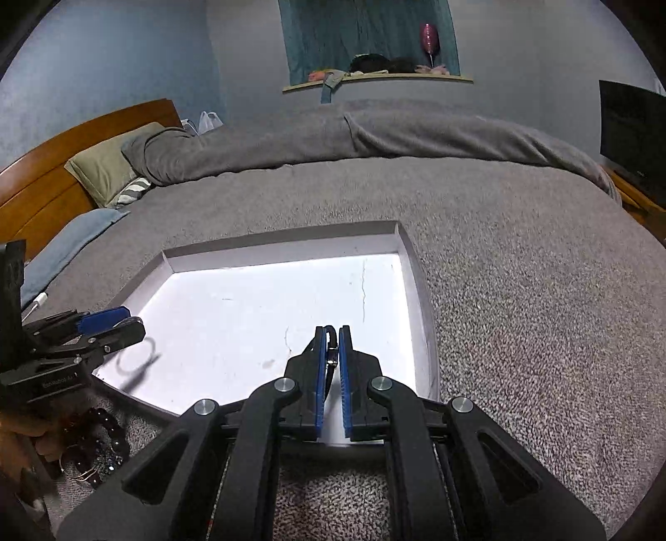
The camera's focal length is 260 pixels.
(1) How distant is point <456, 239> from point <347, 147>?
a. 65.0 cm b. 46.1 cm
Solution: b.
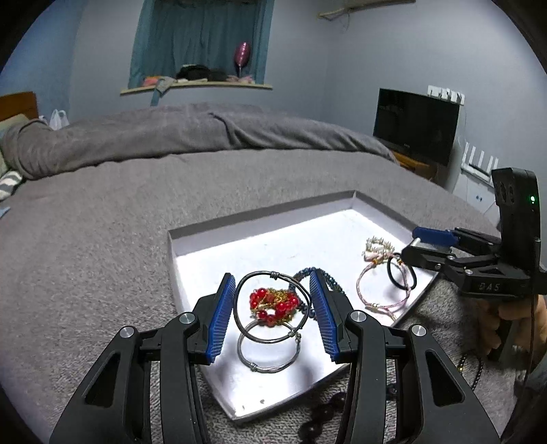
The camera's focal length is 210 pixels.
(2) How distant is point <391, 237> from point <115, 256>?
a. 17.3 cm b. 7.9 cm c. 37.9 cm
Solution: c.
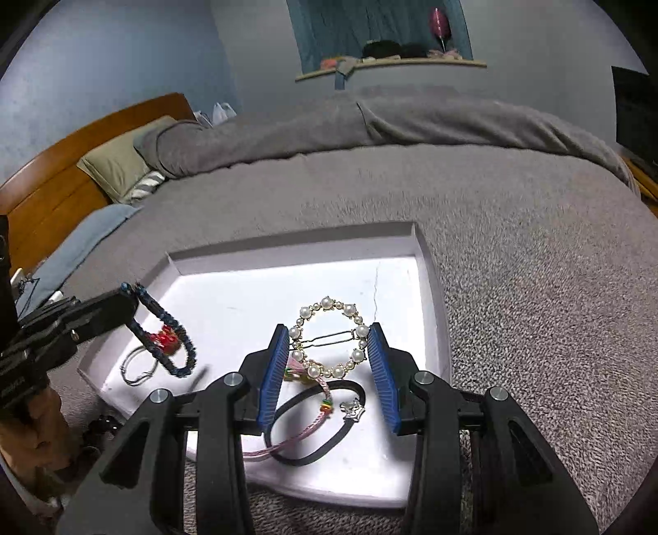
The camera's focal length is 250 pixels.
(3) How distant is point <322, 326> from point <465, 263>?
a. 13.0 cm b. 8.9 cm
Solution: a.
